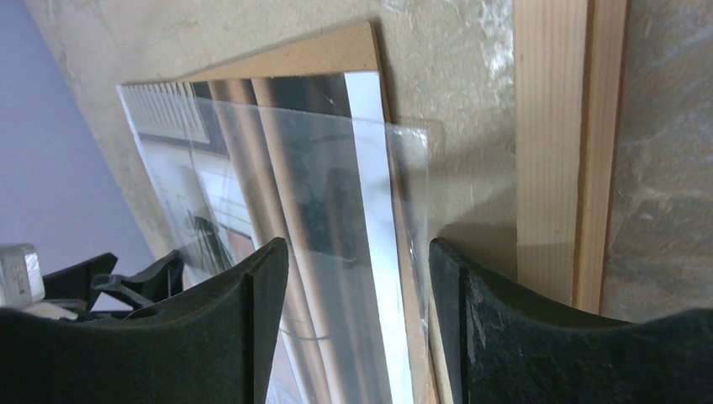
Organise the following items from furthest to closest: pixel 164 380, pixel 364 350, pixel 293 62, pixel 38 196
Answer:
1. pixel 38 196
2. pixel 364 350
3. pixel 293 62
4. pixel 164 380

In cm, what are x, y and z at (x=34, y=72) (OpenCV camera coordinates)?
(-40.3, -16.6, 44.2)

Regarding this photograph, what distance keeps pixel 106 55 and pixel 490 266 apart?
353mm

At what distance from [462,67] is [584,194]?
0.168ft

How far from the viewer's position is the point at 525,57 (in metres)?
0.095

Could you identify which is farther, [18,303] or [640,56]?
[18,303]

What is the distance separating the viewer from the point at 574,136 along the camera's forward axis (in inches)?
3.69

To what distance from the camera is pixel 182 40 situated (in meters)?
0.215

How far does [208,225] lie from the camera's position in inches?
11.79

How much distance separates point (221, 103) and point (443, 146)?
0.464ft

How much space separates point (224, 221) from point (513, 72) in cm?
23.1

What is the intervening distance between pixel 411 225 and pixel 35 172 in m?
0.519

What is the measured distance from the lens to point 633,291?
0.349ft

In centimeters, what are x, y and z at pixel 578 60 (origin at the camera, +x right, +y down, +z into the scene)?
(5.1, -3.5, 8.6)

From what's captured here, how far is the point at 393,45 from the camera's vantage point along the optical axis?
0.124 m

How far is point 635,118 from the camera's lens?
8.9 cm

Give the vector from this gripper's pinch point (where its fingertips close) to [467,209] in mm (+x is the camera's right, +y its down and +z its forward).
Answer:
(39, -15, -18)

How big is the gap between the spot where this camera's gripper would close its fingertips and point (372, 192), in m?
0.024

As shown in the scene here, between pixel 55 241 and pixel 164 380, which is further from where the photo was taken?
pixel 55 241

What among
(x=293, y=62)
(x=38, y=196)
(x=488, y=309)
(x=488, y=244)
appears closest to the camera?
(x=488, y=309)

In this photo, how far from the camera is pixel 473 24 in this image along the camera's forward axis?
0.104 m

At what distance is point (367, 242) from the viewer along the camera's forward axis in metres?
0.173

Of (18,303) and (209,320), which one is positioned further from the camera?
(18,303)

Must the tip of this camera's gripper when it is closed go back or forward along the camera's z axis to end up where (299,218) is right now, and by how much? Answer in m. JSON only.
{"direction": "forward", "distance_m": 0.053}

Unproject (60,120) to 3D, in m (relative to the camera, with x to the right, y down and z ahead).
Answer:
(-0.386, -0.111, 0.460)

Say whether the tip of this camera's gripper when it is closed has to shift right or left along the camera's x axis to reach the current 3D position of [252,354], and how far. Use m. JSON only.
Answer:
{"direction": "left", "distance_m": 0.029}
